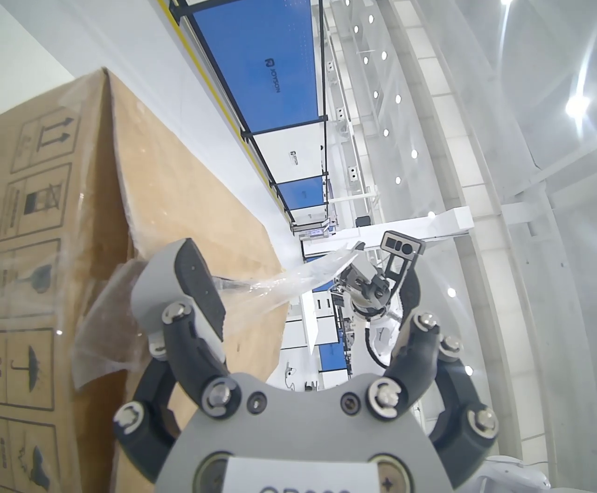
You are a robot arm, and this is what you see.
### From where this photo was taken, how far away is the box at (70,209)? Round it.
The depth is 9 cm.

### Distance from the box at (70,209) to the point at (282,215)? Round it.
489 cm or so.

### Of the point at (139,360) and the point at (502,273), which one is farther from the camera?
It would be the point at (502,273).

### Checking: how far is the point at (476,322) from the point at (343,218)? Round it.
~418 cm

